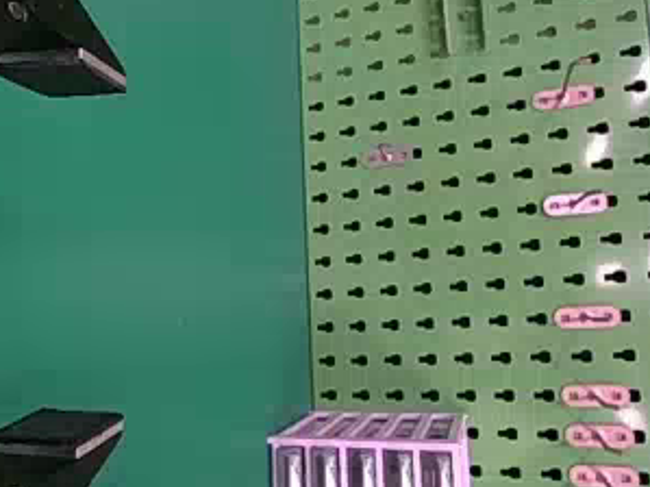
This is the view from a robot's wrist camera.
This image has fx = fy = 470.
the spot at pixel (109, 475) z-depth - 0.338 metres
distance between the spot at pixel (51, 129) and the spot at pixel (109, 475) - 0.245 metres
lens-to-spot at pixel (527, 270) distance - 0.626 metres
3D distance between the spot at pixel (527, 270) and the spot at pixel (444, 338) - 0.146 metres
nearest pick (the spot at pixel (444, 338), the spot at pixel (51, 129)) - the spot at pixel (51, 129)
